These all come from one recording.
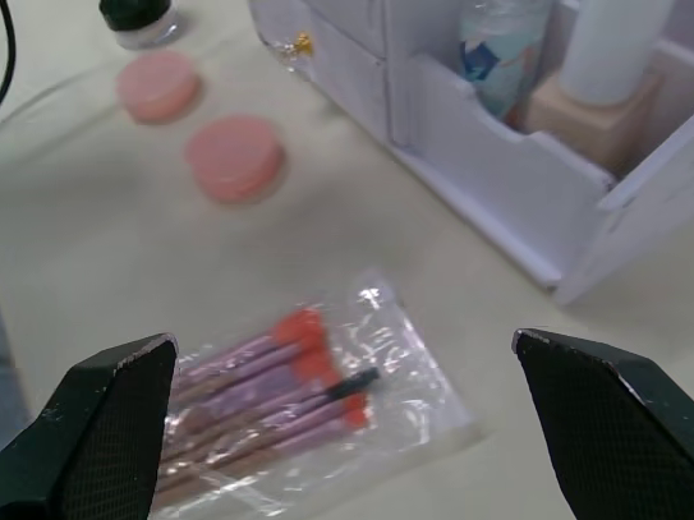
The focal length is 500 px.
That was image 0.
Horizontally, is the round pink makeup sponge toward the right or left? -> Left.
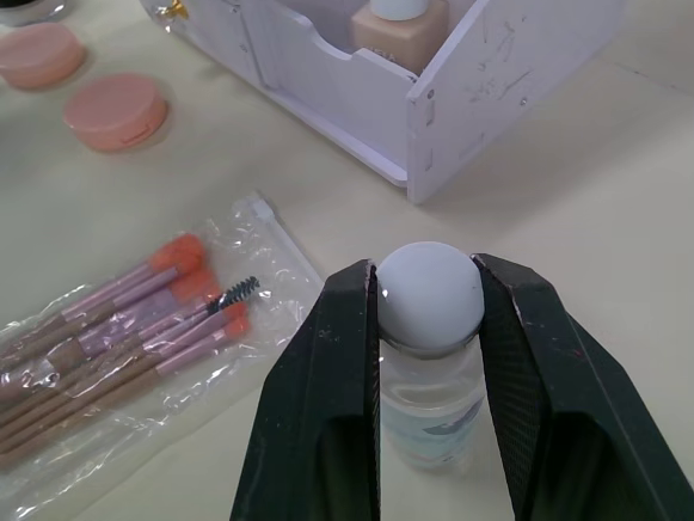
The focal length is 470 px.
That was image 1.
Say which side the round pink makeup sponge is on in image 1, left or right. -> Left.
